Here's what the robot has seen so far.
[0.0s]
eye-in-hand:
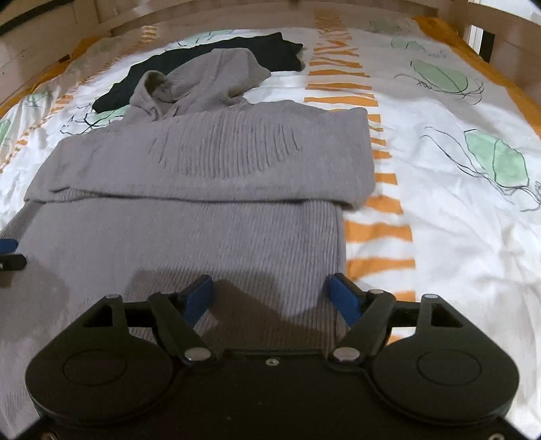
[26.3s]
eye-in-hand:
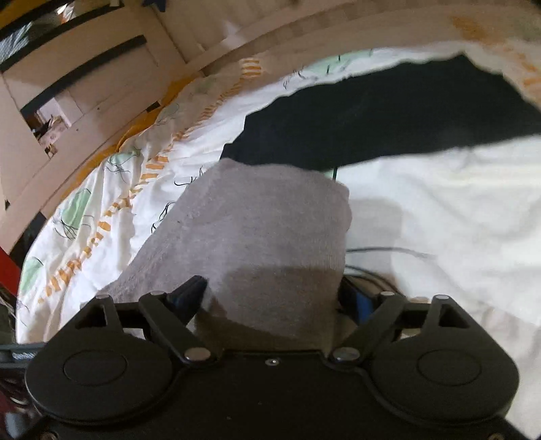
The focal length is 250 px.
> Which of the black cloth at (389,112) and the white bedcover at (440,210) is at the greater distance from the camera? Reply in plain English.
The black cloth.
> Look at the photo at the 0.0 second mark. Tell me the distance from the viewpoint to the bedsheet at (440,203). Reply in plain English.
Somewhere near 17.1 cm.
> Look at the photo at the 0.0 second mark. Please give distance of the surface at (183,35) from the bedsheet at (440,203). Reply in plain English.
It's about 104.3 cm.
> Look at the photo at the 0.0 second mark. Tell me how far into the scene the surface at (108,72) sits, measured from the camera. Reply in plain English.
Roughly 61.0 cm from the viewpoint.
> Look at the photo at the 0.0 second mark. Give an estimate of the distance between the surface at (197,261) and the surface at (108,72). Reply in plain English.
About 87.0 cm apart.
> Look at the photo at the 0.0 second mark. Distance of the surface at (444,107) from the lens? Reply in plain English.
The camera is 27.4 cm from the surface at (444,107).
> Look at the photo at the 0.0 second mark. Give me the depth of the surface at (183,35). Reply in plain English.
Maybe 74.6 cm.
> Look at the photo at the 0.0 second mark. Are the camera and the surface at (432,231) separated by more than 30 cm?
no
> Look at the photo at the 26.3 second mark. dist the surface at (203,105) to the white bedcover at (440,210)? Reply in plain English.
Around 86.0 cm.
